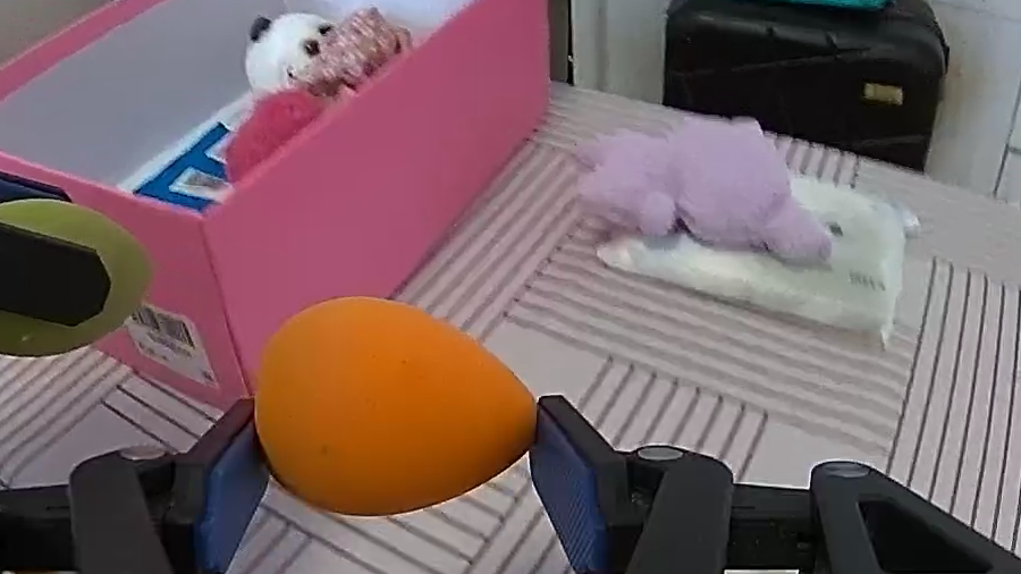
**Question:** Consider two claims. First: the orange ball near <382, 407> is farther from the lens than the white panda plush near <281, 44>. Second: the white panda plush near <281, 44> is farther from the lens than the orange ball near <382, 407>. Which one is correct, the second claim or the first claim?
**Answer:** the second claim

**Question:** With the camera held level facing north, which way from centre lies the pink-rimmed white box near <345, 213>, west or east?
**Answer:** west

